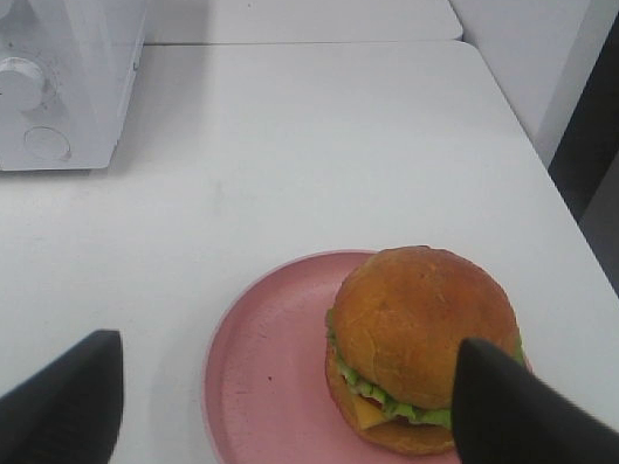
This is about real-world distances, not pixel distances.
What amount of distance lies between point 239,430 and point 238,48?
1.525 ft

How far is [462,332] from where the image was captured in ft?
1.003

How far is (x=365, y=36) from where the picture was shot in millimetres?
701

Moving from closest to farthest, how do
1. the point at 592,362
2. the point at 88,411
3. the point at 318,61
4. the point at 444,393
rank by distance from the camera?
the point at 88,411, the point at 444,393, the point at 592,362, the point at 318,61

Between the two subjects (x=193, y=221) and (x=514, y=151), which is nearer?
(x=193, y=221)

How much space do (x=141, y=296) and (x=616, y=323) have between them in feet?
1.144

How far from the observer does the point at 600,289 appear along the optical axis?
45.7 centimetres

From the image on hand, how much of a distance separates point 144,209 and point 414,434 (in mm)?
289

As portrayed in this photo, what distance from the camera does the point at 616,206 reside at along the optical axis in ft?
3.819

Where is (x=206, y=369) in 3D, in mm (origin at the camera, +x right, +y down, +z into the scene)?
(-65, 87, 371)

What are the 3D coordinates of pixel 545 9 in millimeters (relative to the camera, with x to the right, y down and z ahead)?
(220, -207, 553)

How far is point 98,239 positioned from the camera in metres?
0.473

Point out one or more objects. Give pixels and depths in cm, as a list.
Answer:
- burger (423, 343): 30.3 cm
- smooth pink plate (273, 433): 35.9 cm

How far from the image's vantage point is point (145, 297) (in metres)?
0.434

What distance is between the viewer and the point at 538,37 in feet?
1.866

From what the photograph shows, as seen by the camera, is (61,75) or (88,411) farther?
(61,75)

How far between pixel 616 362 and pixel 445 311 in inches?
7.09

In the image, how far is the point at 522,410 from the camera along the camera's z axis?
0.095m
